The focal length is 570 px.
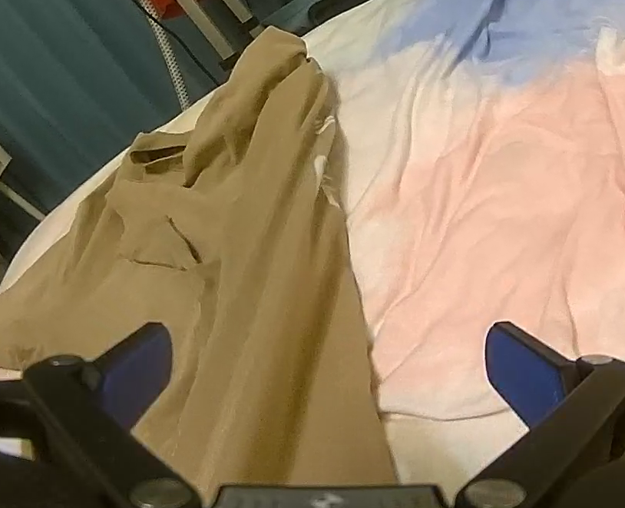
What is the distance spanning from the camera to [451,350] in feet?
0.896

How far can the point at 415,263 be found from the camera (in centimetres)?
32.5

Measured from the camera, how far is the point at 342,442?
0.266m

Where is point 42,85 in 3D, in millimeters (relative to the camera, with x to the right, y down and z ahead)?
(-872, -520, 1626)

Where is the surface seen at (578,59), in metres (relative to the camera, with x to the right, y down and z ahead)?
(0.184, -0.131, 0.346)

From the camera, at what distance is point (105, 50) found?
1.568 metres

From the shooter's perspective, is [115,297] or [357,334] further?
[115,297]

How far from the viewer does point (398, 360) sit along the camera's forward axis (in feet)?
0.945

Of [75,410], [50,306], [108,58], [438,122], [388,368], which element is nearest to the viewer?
[75,410]

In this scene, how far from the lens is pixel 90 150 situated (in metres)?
1.787

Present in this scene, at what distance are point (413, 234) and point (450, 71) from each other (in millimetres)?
156

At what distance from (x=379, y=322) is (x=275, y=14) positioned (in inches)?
43.64

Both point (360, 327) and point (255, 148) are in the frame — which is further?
point (255, 148)

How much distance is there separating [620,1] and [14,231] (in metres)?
1.926

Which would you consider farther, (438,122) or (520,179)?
(438,122)

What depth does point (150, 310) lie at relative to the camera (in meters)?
0.412

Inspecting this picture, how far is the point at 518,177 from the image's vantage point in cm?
31.9

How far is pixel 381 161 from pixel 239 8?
87.8cm

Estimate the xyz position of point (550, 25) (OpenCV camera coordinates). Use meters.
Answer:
(0.181, -0.171, 0.382)

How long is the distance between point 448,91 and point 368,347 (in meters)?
0.213

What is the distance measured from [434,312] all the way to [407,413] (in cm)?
5.8

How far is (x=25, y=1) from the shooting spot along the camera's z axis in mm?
1442

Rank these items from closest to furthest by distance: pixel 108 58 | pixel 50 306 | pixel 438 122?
pixel 438 122, pixel 50 306, pixel 108 58
